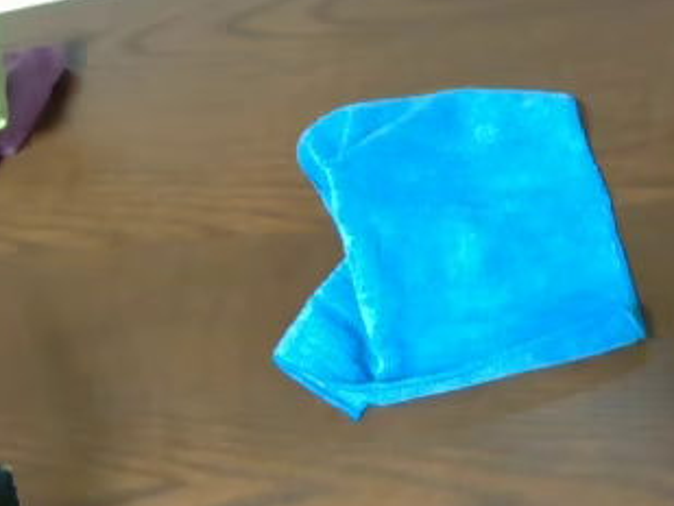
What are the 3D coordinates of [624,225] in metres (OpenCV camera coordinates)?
(0.173, -0.016, 0.419)

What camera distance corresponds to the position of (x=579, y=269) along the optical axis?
40.7cm

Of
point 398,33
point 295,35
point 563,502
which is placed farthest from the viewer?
point 295,35

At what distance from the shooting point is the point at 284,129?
0.567 meters

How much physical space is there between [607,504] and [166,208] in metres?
0.381

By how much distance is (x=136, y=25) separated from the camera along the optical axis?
28.86 inches

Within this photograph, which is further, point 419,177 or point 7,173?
point 7,173

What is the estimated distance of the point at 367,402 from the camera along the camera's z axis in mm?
400

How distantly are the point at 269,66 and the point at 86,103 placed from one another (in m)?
0.190

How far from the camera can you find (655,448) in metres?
0.343

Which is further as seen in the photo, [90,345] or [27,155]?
[27,155]

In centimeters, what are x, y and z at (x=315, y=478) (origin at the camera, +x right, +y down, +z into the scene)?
(-1.2, 12.7, 39.4)

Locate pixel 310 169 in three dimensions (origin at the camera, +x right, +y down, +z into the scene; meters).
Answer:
(-0.019, -0.061, 0.520)

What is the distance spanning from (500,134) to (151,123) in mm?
316

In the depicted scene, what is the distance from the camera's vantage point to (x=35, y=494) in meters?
0.450

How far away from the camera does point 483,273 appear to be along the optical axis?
1.368ft

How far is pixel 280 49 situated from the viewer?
63.0 centimetres

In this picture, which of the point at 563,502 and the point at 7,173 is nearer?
the point at 563,502

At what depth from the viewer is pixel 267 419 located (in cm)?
42.5

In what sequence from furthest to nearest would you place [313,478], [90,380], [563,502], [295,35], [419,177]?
[295,35] > [90,380] > [419,177] > [313,478] > [563,502]

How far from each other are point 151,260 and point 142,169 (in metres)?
0.102

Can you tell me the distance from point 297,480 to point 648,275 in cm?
23.1

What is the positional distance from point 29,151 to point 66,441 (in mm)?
317
